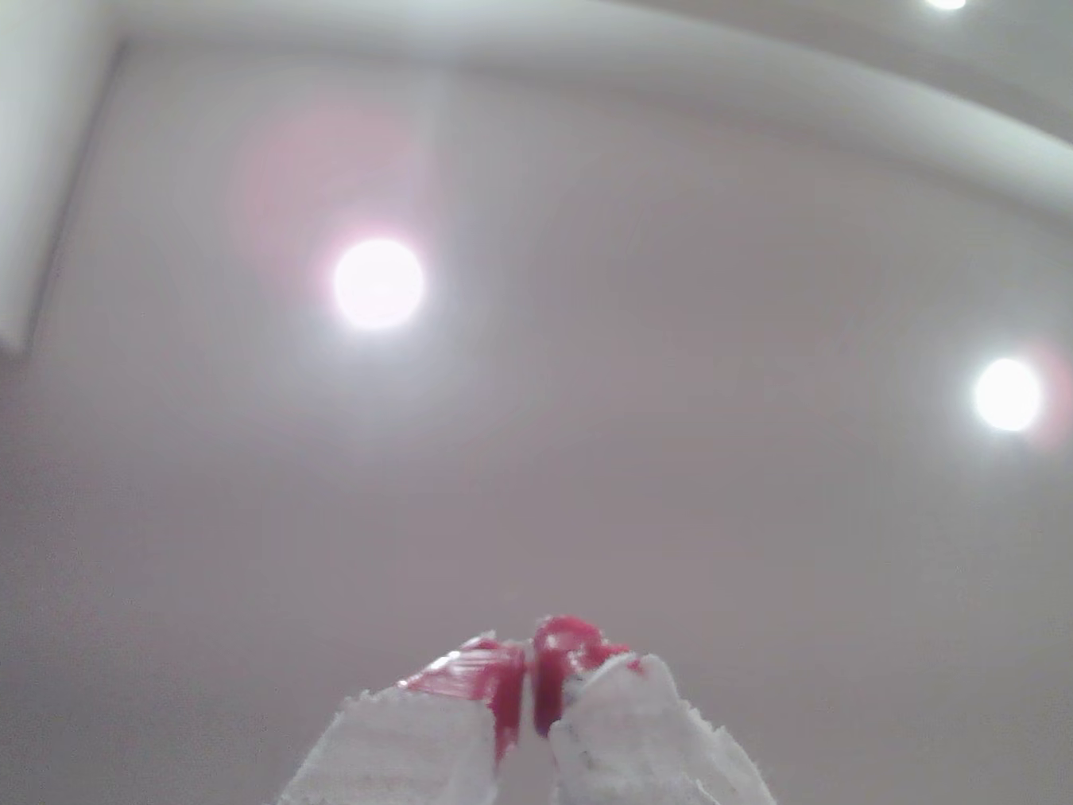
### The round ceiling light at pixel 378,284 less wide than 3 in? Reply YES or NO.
NO

